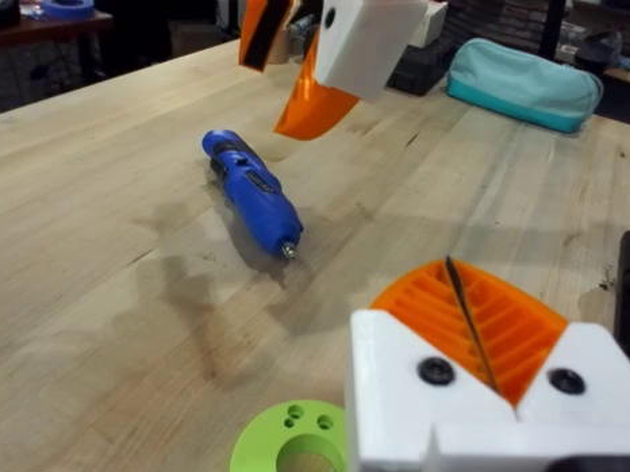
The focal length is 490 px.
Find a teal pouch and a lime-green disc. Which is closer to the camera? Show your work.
Teal pouch: pixel (523, 81), depth: about 77.9 cm
Lime-green disc: pixel (285, 446), depth: about 29.3 cm
Depths: 29.3 < 77.9
Answer: lime-green disc
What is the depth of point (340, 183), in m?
0.568
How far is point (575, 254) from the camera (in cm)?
51.4
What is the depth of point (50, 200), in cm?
47.5
